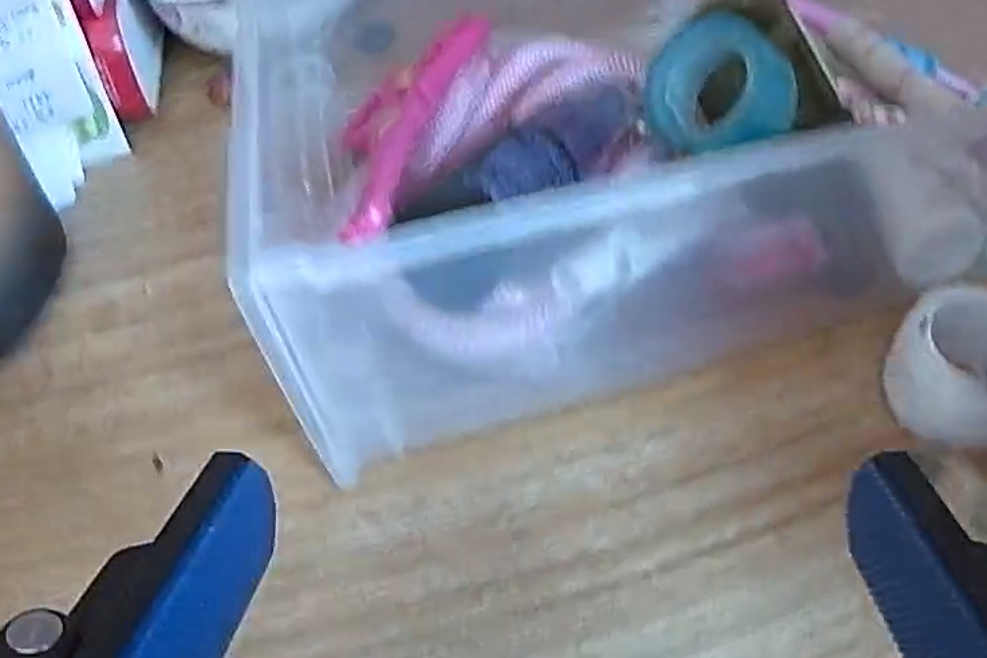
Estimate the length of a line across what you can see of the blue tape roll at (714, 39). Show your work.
Real size ≈ 4.1 cm
Edges: (644, 95), (791, 66)
Size in the image = sqrt((791 - 644)^2 + (95 - 66)^2) = 150 px
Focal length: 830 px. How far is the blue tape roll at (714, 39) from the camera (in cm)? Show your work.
Depth = focal length * real size / size in the image = 830 * 4.1 / 150 = 22.7 cm
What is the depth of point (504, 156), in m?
0.176
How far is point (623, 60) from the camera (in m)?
0.256
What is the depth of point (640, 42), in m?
0.311
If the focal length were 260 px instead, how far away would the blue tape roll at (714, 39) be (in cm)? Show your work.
Depth = focal length * real size / size in the image = 260 * 4.1 / 150 = 7.1 cm
